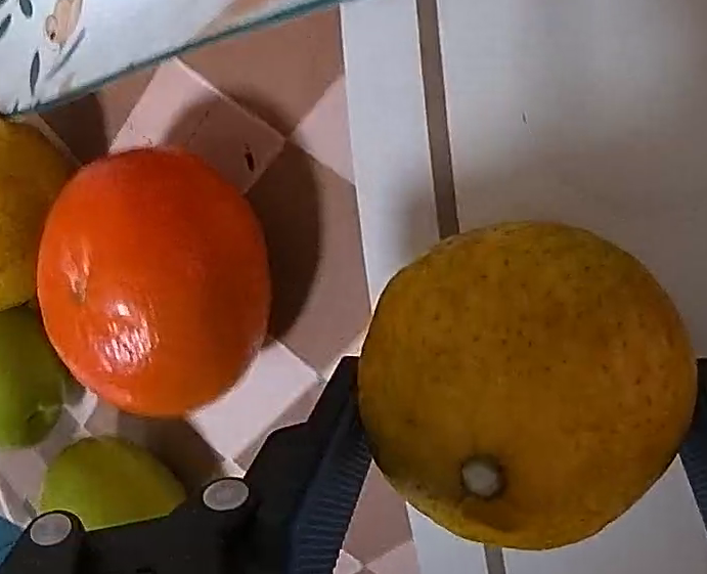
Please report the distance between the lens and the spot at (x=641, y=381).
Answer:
8.2 centimetres from the camera.
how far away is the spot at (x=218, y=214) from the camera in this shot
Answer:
The depth is 13.6 centimetres.
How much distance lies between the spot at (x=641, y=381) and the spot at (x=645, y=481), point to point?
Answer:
approx 1.7 centimetres
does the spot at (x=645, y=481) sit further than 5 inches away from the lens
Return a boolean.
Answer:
False
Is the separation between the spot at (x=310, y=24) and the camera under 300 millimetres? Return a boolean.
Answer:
True
